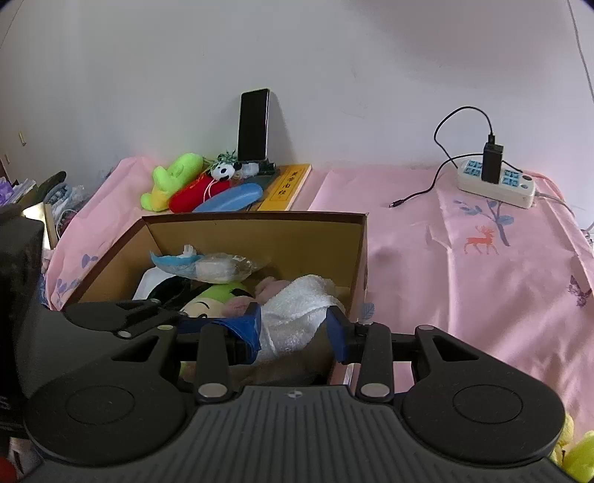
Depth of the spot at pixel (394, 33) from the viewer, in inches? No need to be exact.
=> 15 in
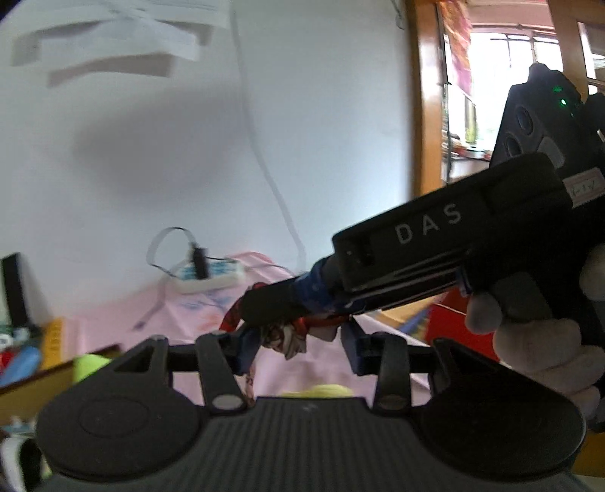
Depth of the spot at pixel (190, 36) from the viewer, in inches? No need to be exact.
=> 13 in
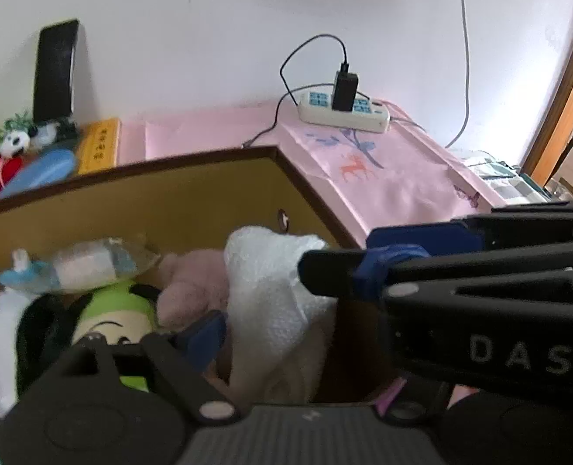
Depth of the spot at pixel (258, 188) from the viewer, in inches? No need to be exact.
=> 11 in
